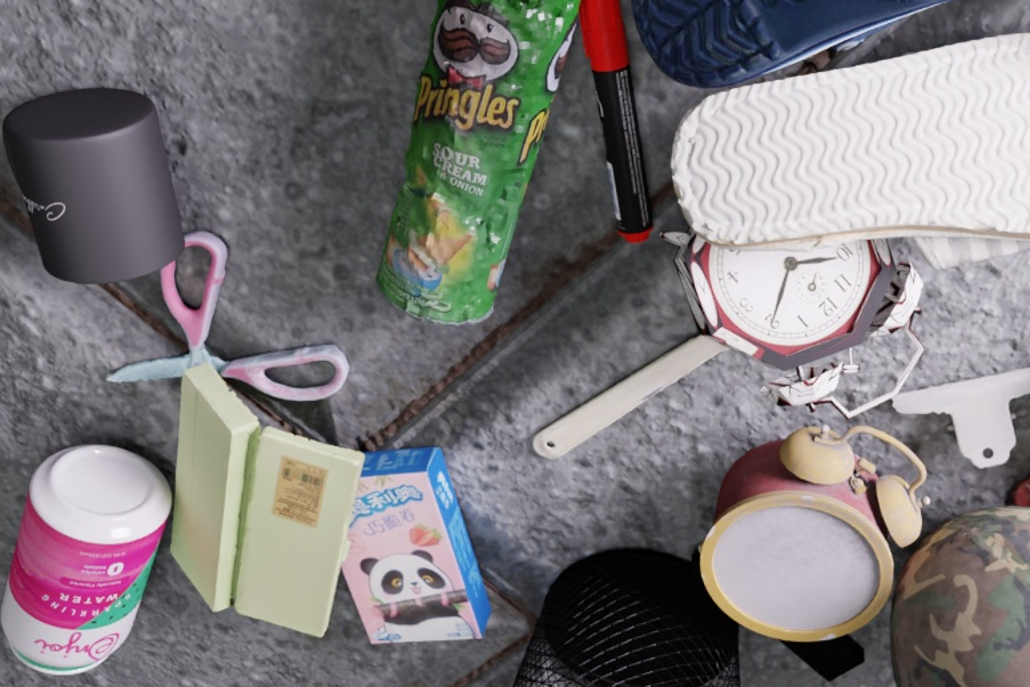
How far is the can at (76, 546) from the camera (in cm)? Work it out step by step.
Edges: (112, 446), (59, 674)
True size ≈ 16.5 cm
Apparent size = √((112 - 59)² + (674 - 446)²) = 234 px
Focal length ≈ 1220 px
Depth = focal length · true size / apparent size = 1220 · 16.5 / 234 = 86.0 cm
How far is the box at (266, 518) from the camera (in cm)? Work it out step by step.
Edges: (213, 368), (213, 610)
True size ≈ 16.2 cm
Apparent size = 610 - 368 = 242 px
Depth = focal length · true size / apparent size = 1220 · 16.2 / 242 = 81.7 cm
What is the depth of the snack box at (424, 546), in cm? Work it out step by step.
Edges: (372, 452), (432, 641)
True size ≈ 13.9 cm
Apparent size = √((432 - 372)² + (641 - 452)²) = 198 px
Depth = focal length · true size / apparent size = 1220 · 13.9 / 198 = 85.6 cm
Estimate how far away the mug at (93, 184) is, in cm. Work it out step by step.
Edges: (72, 90), (114, 282)
True size ≈ 11.3 cm
Apparent size = √((114 - 72)² + (282 - 90)²) = 197 px
Depth = focal length · true size / apparent size = 1220 · 11.3 / 197 = 70.0 cm
